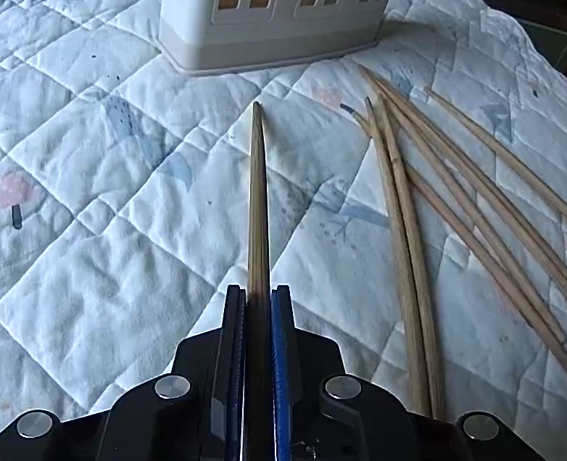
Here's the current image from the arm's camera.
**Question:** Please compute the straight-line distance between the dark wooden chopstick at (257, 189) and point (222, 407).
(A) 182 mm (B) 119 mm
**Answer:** (B)

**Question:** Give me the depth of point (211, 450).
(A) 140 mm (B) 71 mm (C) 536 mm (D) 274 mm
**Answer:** (B)

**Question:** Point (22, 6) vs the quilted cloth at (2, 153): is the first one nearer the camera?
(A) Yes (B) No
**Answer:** (B)

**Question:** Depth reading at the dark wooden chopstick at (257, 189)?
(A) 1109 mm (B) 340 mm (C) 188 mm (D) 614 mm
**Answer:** (C)

